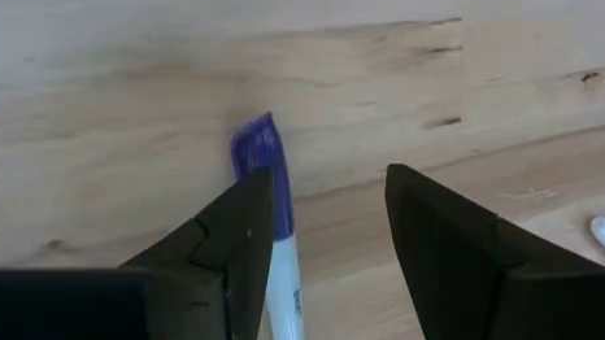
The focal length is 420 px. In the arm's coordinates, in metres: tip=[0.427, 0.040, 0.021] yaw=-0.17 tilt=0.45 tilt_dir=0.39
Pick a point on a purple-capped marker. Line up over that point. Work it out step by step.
Purple-capped marker: at (265, 156)
Spot straight below the gripper: (294, 162)
Gap right in the image ≈ -0.011 m
Gap up in the image ≈ 0.004 m
Image right, in the arm's axes = (cos(yaw), sin(yaw)) = (cos(-0.17), sin(-0.17)) = (0.986, -0.169)
Image up, in the arm's axes = (-sin(yaw), cos(yaw)) = (0.169, 0.986)
Move = gap right × image right + gap up × image up = -0.011 × (0.986, -0.169) + 0.004 × (0.169, 0.986) = (-0.010, 0.006) m
Goal = tip + move = (0.427, 0.040) + (-0.010, 0.006) = (0.417, 0.046) m
Length of the move = √((-0.010)² + 0.006²) = 0.012 m
Lined up before moving (within 0.02 m)? 0.012 < 0.02, so yes
